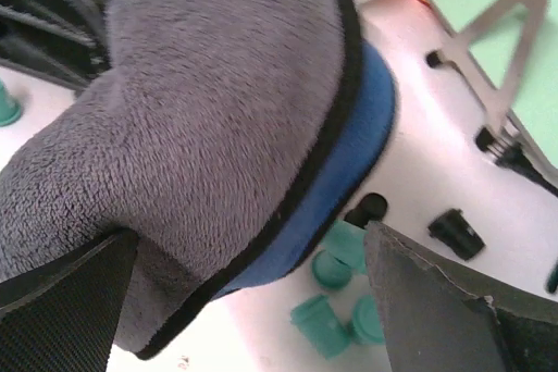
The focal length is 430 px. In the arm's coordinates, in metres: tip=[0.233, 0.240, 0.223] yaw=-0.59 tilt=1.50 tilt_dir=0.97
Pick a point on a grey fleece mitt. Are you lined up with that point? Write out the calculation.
Grey fleece mitt: pixel (183, 148)
Spot straight below the gripper: (233, 235)
Gap right in the image ≈ -0.017 m
Gap up in the image ≈ 0.011 m
Image right, in the arm's axes = (cos(yaw), sin(yaw)) = (cos(-0.59), sin(-0.59)) = (0.831, -0.556)
Image up, in the arm's axes = (-sin(yaw), cos(yaw)) = (0.556, 0.831)
Move = gap right × image right + gap up × image up = -0.017 × (0.831, -0.556) + 0.011 × (0.556, 0.831) = (-0.008, 0.019) m
Goal = tip + move = (0.233, 0.240) + (-0.008, 0.019) = (0.225, 0.259) m
Distance to move = √((-0.008)² + 0.019²) = 0.021 m
Lined up (within 0.02 m)? 0.021 ≥ 0.02, so no
